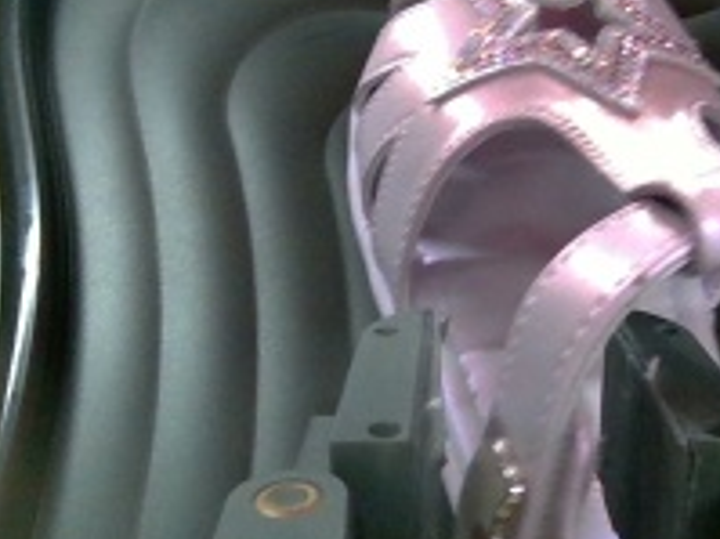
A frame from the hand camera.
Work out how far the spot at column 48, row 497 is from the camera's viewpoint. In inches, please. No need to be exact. about 6in
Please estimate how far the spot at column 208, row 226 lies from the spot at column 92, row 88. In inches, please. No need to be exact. about 2in
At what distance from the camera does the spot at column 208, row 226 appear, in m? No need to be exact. about 0.17m
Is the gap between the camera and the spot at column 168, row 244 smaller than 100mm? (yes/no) no
